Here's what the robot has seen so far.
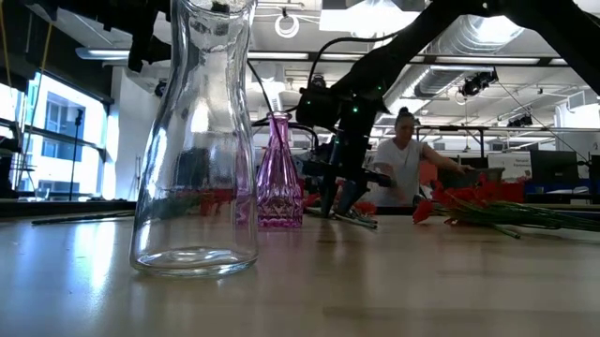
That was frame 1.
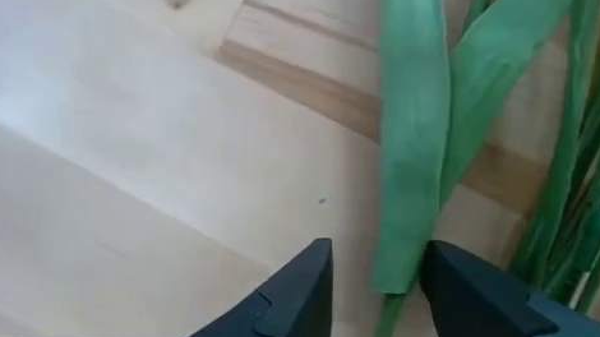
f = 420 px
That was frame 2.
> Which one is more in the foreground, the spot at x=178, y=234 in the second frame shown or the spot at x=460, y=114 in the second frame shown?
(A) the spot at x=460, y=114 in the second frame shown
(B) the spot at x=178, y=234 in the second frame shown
(A)
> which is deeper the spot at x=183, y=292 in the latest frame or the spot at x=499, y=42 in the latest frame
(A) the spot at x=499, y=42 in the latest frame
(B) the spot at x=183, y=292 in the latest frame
(B)
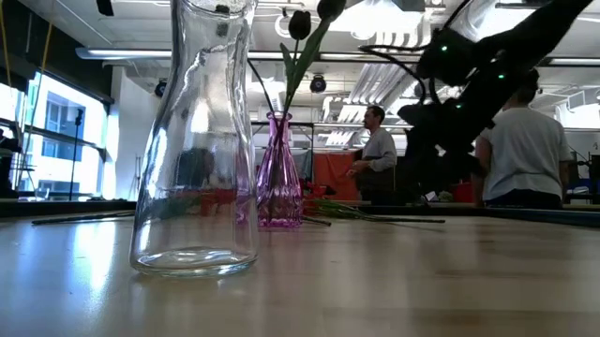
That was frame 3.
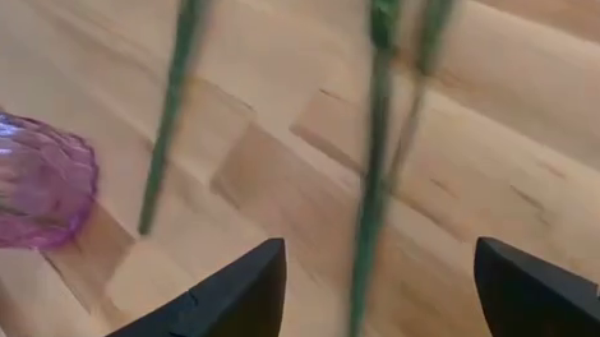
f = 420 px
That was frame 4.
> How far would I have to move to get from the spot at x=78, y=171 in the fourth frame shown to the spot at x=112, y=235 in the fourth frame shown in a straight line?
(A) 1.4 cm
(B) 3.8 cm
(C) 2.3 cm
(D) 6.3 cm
(B)
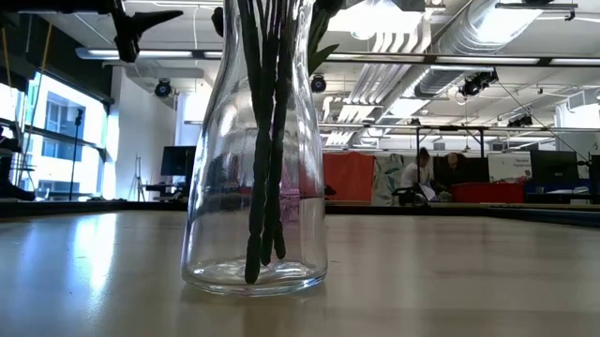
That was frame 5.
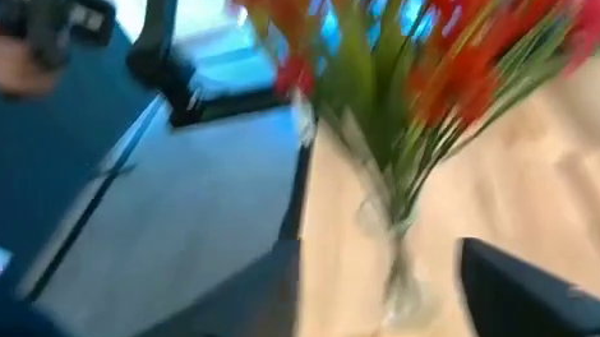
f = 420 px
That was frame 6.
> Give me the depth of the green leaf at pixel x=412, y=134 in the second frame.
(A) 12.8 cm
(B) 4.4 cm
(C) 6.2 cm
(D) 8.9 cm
(D)
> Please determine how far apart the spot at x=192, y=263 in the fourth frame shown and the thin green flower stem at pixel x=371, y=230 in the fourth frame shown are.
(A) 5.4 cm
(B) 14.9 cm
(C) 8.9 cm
(C)
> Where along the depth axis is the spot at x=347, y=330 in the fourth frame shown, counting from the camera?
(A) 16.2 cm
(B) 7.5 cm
(A)
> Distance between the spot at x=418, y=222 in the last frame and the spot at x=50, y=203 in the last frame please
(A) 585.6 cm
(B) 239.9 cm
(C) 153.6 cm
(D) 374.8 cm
(B)
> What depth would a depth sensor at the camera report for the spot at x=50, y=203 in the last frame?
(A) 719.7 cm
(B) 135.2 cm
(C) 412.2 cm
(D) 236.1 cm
(D)
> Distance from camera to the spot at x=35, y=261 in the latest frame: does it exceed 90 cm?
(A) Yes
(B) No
(A)
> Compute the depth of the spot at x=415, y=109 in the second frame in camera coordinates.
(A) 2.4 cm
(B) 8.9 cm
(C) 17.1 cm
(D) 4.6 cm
(B)
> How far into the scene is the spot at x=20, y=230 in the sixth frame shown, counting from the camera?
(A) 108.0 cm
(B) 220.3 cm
(B)
